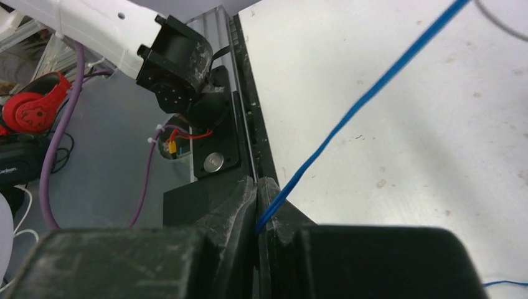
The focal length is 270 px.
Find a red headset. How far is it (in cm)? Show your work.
Pixel: (31, 106)
Endpoints: (22, 90), (48, 128)
Size in pixels = √((48 − 22)² + (128 − 90)²) = 46 px
True size ≈ 9.1 cm
Depth = focal length × true size / size in pixels = 270 × 9.1 / 46 = 53.4 cm
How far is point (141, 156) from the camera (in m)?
0.446
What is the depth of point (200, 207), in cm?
35.1
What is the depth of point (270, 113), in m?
0.390
